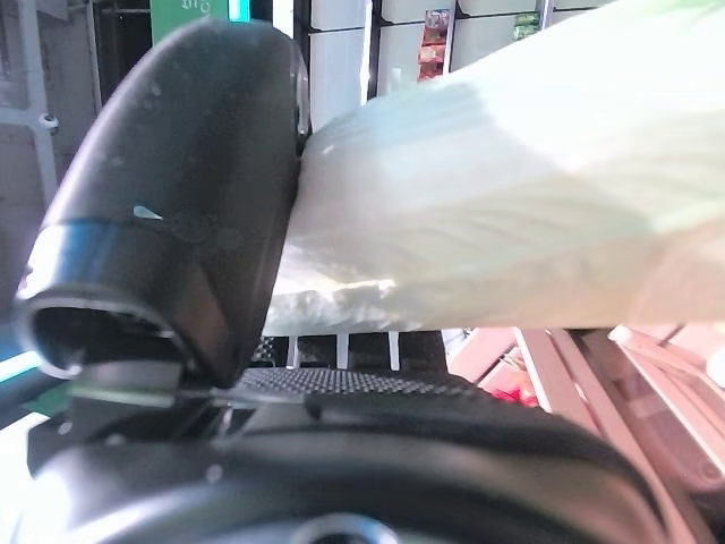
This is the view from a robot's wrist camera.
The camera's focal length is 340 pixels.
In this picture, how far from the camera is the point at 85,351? Roughly 52 mm from the viewpoint.
